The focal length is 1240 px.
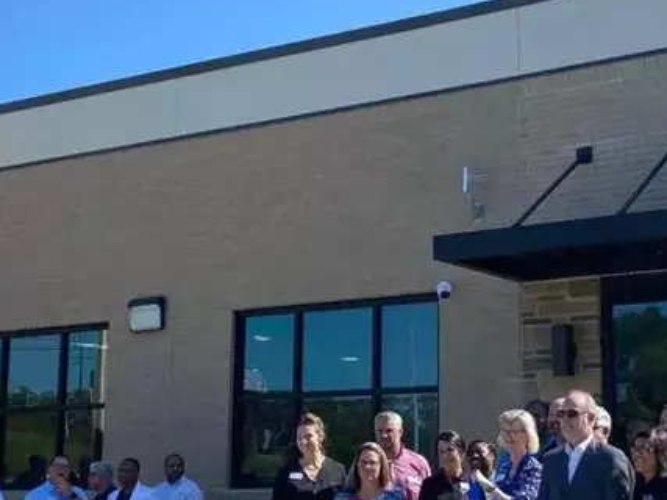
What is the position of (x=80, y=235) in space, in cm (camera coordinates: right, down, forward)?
(-315, -18, 1559)

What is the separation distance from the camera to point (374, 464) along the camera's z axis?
8074mm

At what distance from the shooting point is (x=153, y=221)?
15.0 m

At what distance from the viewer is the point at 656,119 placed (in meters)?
12.0

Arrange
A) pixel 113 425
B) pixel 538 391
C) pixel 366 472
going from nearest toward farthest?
pixel 366 472, pixel 538 391, pixel 113 425

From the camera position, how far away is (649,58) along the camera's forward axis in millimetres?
12168

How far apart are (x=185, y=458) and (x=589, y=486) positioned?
7804 mm

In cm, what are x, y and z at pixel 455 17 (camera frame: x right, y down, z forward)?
(131, -248, 1350)

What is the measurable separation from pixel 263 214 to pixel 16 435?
450 cm

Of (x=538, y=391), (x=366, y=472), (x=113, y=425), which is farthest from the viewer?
(x=113, y=425)

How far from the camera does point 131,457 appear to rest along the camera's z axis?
14279mm

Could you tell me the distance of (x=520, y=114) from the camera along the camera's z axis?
12829 millimetres

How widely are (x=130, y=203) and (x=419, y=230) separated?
4.02 meters

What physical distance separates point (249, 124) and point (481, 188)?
3138 millimetres

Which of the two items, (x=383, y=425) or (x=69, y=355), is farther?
(x=69, y=355)

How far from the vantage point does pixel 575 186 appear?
12329 mm

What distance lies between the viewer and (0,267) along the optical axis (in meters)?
16.2

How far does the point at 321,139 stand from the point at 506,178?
234cm

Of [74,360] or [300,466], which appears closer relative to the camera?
[300,466]

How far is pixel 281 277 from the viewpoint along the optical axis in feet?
45.5

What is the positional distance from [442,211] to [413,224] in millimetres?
353

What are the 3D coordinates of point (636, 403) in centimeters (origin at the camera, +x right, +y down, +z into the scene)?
(284, 144, 1150)

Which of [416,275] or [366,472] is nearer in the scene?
[366,472]
